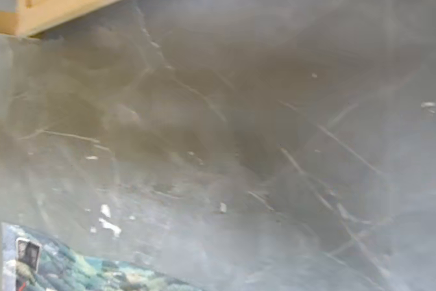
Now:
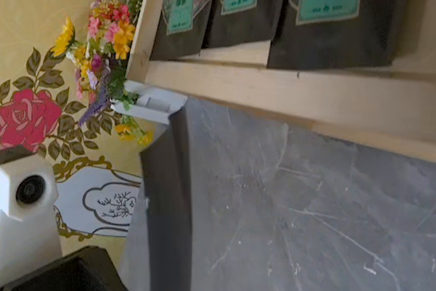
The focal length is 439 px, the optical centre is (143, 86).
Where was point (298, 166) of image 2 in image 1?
[24, 86]
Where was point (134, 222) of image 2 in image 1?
out of view
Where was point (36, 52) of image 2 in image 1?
out of view
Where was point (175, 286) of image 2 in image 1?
out of view
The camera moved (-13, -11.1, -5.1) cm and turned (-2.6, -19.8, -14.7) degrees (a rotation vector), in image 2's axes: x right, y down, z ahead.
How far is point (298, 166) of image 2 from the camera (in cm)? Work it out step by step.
In image 1: (24, 86)
Lens distortion: small, but non-square pixels can throw off triangulation
Depth by eye ≈ 47.8 cm
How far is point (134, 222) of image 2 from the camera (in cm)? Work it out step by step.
In image 1: out of view, so can't triangulate
Depth by eye ≈ 80.0 cm
